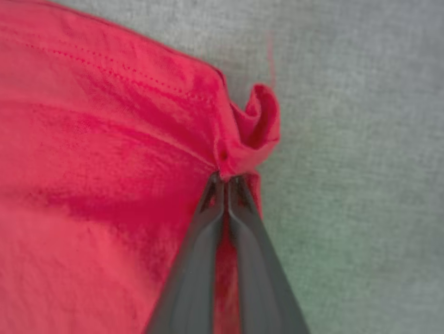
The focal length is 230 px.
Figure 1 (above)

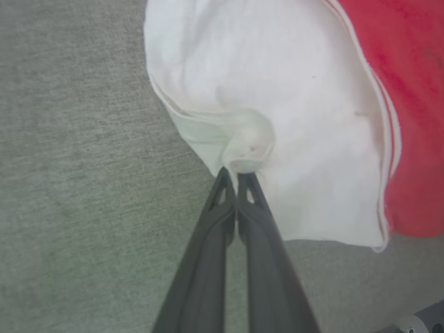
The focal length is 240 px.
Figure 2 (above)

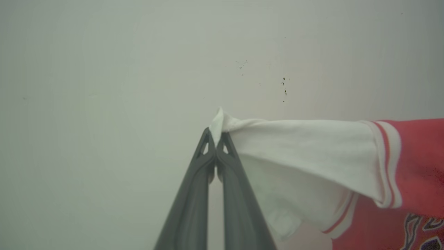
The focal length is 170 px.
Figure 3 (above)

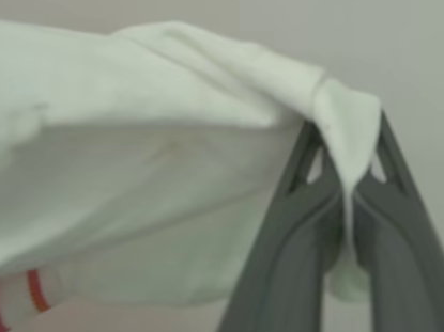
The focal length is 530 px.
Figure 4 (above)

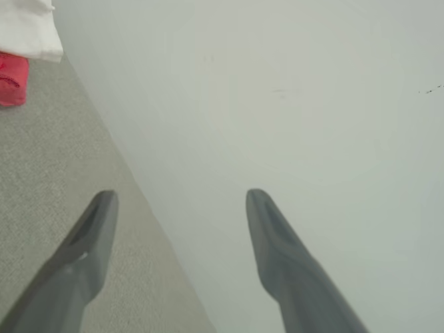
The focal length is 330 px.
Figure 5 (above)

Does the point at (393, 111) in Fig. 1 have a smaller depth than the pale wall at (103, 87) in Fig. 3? Yes.
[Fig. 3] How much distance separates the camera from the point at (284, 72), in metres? 0.380
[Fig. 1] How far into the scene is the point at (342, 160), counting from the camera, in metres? 0.091
